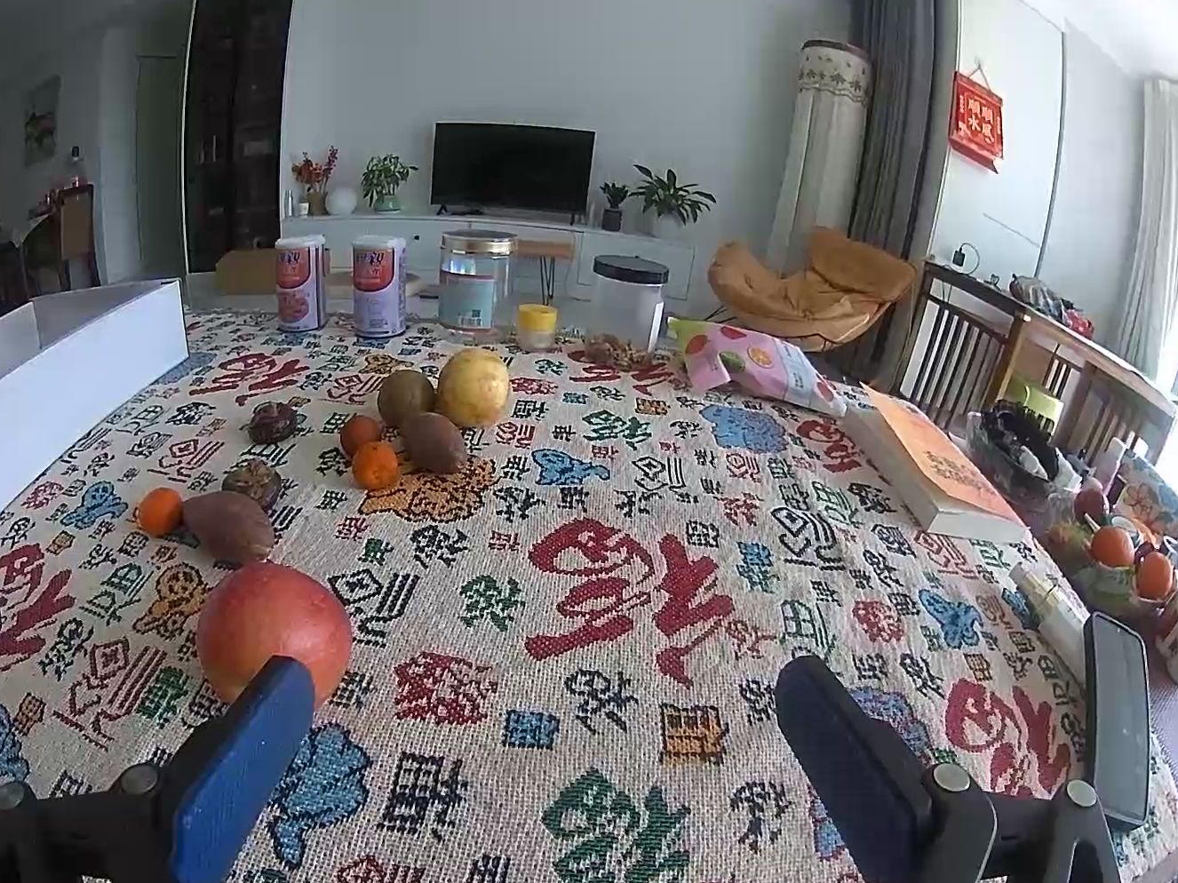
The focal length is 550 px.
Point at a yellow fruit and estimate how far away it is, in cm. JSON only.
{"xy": [471, 393], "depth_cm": 40.7}
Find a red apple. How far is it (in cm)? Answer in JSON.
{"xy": [268, 610], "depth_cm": 18.8}
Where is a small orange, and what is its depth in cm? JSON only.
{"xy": [160, 510], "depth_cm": 28.9}
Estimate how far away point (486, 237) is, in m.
0.557
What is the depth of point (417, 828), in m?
0.182
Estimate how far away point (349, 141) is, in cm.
249.5
